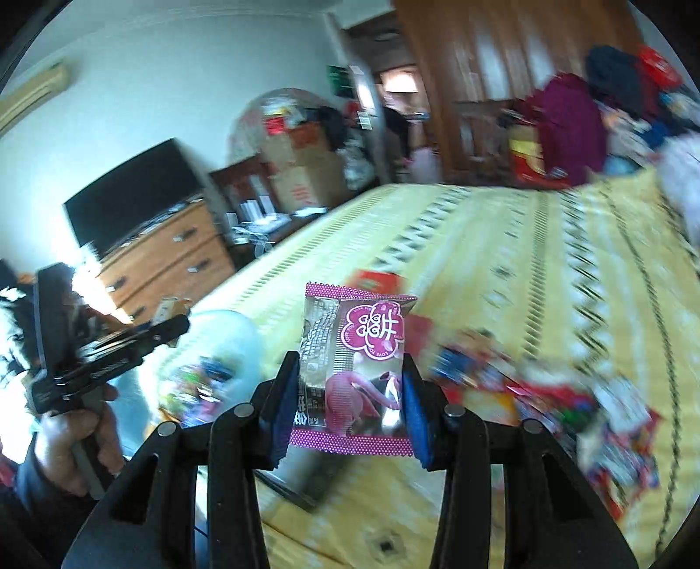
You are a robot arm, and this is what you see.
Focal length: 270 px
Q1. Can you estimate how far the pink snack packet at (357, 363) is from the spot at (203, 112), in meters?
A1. Just about 2.049 m.

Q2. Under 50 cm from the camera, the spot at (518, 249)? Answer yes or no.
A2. no

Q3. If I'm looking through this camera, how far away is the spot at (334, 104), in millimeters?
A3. Maybe 2195 mm.

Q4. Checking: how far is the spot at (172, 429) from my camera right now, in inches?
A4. Approximately 2.5 in.

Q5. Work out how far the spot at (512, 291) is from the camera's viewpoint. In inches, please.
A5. It's roughly 19.7 in from the lens.

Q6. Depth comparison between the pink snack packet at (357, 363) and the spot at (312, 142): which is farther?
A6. The spot at (312, 142), by depth.

